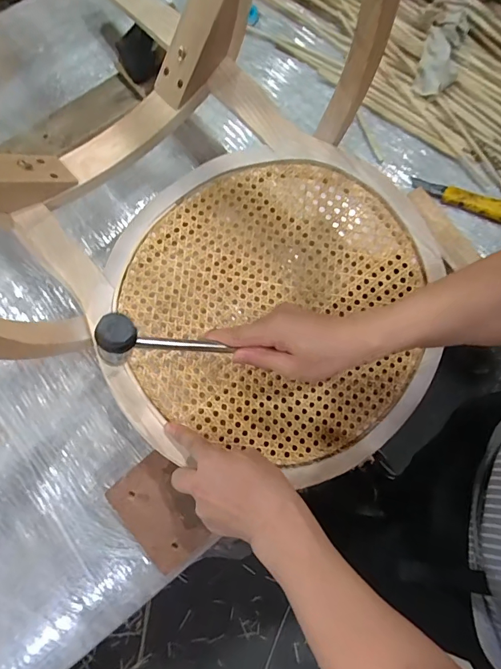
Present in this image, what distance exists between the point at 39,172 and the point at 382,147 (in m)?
0.529

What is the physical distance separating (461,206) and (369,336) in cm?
39.0

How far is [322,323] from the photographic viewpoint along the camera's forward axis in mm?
434

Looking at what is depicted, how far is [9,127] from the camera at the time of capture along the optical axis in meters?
0.765

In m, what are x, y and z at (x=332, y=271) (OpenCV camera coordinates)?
(0.110, -0.082, 0.554)

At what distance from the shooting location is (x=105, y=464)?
0.582 m

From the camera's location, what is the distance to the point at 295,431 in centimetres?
53.2

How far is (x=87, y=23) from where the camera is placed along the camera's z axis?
82.8cm

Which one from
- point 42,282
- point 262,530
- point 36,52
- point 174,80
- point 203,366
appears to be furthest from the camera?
point 36,52

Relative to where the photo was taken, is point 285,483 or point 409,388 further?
point 409,388

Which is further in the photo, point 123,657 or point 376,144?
point 123,657

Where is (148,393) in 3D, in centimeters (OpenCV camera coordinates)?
(-12.0, 7.0, 49.9)

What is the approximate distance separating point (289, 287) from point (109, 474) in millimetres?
354

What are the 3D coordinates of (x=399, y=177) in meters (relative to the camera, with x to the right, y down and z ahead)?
(0.248, -0.260, 0.696)

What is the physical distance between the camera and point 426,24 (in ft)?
2.443

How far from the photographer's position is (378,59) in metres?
0.478

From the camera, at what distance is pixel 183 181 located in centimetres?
58.5

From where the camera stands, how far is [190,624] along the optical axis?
1.162 metres

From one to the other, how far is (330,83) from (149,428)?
0.674 m

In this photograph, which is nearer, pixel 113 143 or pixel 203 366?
pixel 203 366

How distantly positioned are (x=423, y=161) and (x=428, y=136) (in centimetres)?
4.7

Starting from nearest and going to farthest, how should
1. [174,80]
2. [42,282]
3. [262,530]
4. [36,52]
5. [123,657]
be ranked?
[262,530]
[174,80]
[42,282]
[36,52]
[123,657]

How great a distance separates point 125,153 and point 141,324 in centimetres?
24.1
